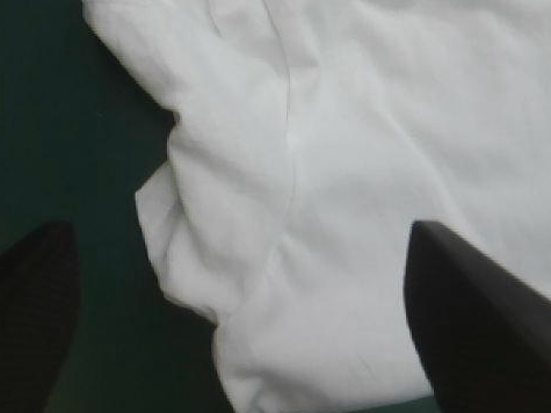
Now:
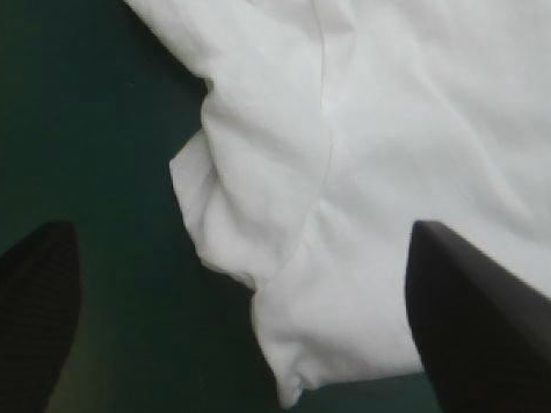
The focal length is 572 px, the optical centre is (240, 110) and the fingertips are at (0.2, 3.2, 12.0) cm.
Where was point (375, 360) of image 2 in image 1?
[334, 394]
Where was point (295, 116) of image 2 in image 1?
[260, 150]
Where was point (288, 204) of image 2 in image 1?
[251, 238]
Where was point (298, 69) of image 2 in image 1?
[264, 103]
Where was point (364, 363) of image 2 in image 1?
[324, 398]
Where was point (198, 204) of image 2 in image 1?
[163, 237]
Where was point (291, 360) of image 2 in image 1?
[252, 395]
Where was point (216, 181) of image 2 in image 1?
[181, 213]
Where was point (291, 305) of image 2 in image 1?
[253, 340]
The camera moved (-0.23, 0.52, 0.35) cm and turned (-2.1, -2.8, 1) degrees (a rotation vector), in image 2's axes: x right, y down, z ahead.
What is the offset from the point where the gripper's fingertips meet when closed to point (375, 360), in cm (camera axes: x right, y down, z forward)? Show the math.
Match in image 1: (334, 394)
Lens distortion: small
Without the rotation = (334, 394) rotated by (2.1, 2.8, -1) degrees = (366, 369)
Parallax in x = 366 - 375 = -9 px, too small to triangulate
Depth ~ 21.7 cm
Right of the camera = (x - centre x) * depth / focal length = (375 - 240) * 21.7 / 572 = 5.1 cm
Down from the camera = (y - centre y) * depth / focal length = (360 - 110) * 21.7 / 572 = 9.5 cm
Offset = (right, down, depth) - fingertips = (5.1, 9.5, 21.7) - (0.2, 3.2, 12.0) = (4.9, 6.3, 9.7) cm
If I closed now, would that point be between the fingertips? no
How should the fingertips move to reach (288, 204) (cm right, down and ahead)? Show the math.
Match in image 1: (251, 238)
Lens distortion: small
Without the rotation = (251, 238) rotated by (2.1, 2.8, -1) degrees = (281, 216)
Parallax in y = 216 - 204 = 12 px
Pixels from centre = 216 - 110 = 106 px
Depth = (focal length * move down - pixels from centre * move ahead) / parallax = (572 * 0.52 - 106 * 0.35) / 12 = (297.44 - 37.1) / 12 = 260.34 / 12 = 21.7 cm
Right of the camera = (x - centre x) * depth / focal length = (288 - 240) * 21.7 / 572 = 1.8 cm
Down from the camera = (y - centre y) * depth / focal length = (204 - 110) * 21.7 / 572 = 3.6 cm
Offset = (right, down, depth) - fingertips = (1.8, 3.6, 21.7) - (0.2, 3.2, 12.0) = (1.6, 0.4, 9.7) cm
If I closed now, would that point be between the fingertips? no
